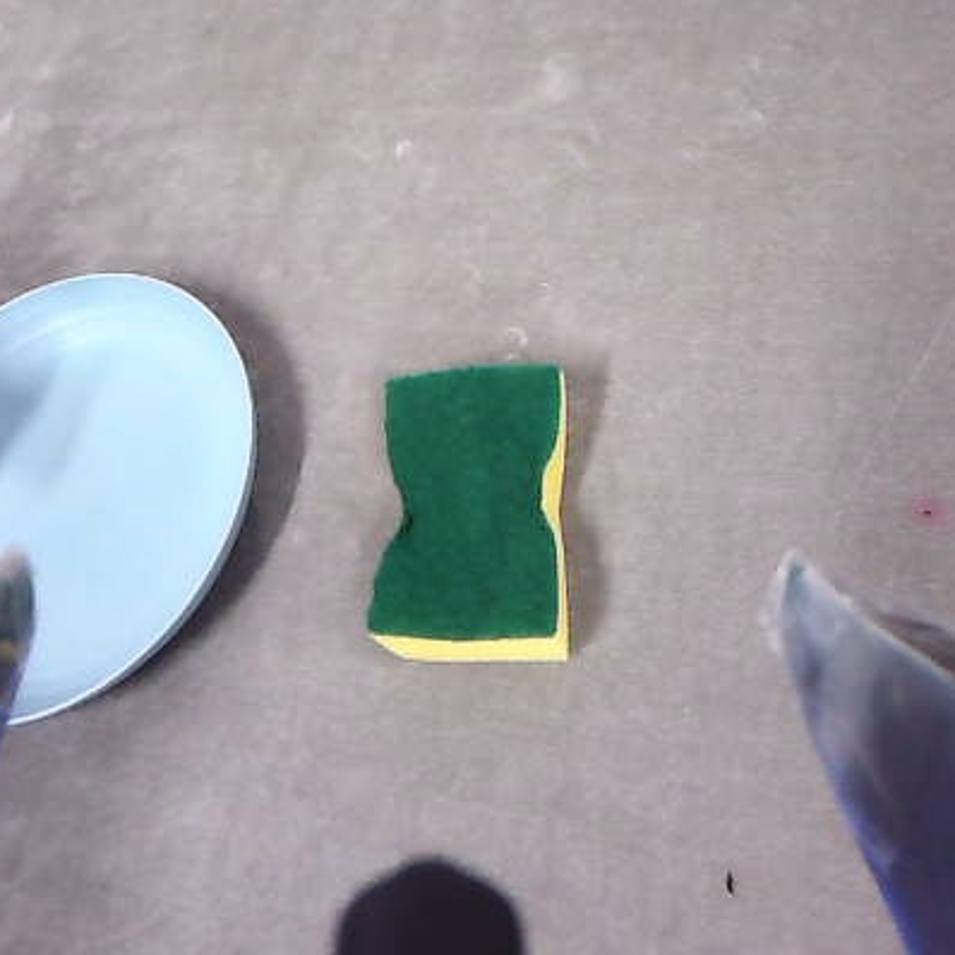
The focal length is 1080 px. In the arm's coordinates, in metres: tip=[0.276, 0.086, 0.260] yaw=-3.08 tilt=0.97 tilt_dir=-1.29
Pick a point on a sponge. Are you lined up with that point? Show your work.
Sponge: pixel (471, 589)
Spot straight below the gripper: (651, 876)
Gap right in the picture ~ -0.045 m
Gap up in the picture ~ 0.082 m
Picture right, in the arm's axes = (cos(yaw), sin(yaw)) = (cos(-3.08), sin(-3.08)) = (-0.998, -0.062)
Picture up, in the arm's axes = (-sin(yaw), cos(yaw)) = (0.062, -0.998)
Move = gap right * picture right + gap up * picture up = -0.045 * (-0.998, -0.062) + 0.082 * (0.062, -0.998) = (0.050, -0.079) m
New position = tip + move = (0.276, 0.086) + (0.050, -0.079) = (0.326, 0.007) m
Distance to move = sqrt(0.050**2 + (-0.079)**2) = 0.093 m
Lined up (within 0.02 m)? 0.093 >= 0.02, so no
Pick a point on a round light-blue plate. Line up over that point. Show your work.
Round light-blue plate: pixel (92, 401)
Spot straight below the gripper: (651, 876)
Gap right in the picture ~ -0.225 m
Gap up in the picture ~ 0.200 m
Picture right, in the arm's axes = (cos(yaw), sin(yaw)) = (cos(-3.08), sin(-3.08)) = (-0.998, -0.062)
Picture up, in the arm's axes = (-sin(yaw), cos(yaw)) = (0.062, -0.998)
Move = gap right * picture right + gap up * picture up = -0.225 * (-0.998, -0.062) + 0.200 * (0.062, -0.998) = (0.237, -0.186) m
New position = tip + move = (0.276, 0.086) + (0.237, -0.186) = (0.513, -0.100) m
Distance to move = sqrt(0.237**2 + (-0.186)**2) = 0.301 m
Lined up to begin with (within 0.02 m)? 0.301 >= 0.02, so no
